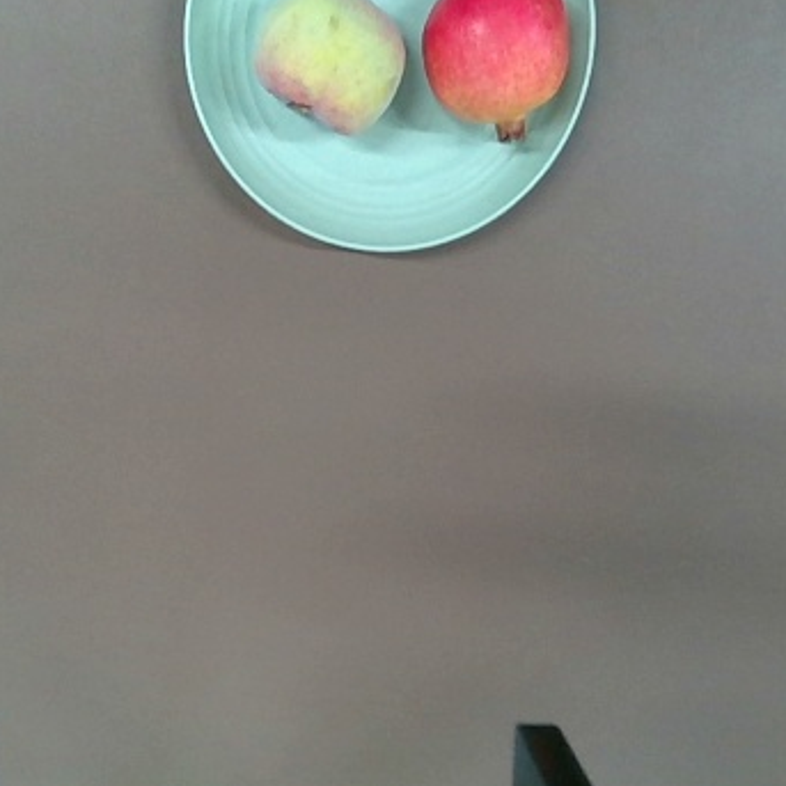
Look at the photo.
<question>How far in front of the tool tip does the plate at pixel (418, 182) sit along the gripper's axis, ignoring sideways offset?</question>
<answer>15.2 inches</answer>
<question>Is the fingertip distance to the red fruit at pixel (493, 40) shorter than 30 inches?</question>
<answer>yep</answer>
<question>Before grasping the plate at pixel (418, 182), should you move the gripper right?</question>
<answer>yep</answer>
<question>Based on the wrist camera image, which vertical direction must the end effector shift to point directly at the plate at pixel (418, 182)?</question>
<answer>up</answer>
